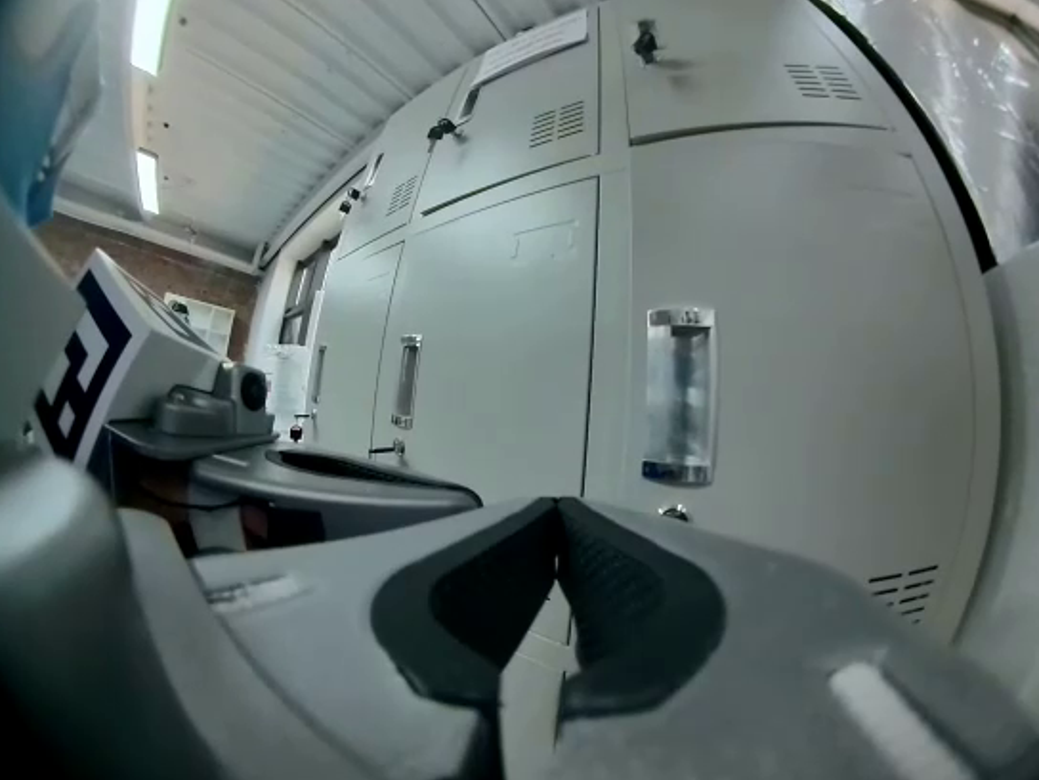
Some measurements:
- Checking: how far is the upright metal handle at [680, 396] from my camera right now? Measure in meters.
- about 0.184 meters
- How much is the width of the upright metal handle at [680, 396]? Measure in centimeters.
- about 4.6 centimeters
